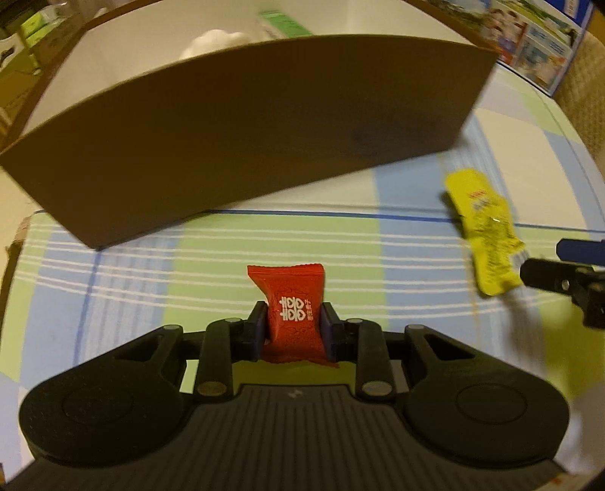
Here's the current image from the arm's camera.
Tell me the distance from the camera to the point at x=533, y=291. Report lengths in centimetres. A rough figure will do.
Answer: 17 centimeters
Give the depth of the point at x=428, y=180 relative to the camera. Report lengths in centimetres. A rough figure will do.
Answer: 22 centimeters
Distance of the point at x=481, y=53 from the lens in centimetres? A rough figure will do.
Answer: 13 centimeters
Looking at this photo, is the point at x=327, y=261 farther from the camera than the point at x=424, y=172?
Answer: no
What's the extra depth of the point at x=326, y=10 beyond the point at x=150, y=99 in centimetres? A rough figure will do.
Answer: 17 centimeters
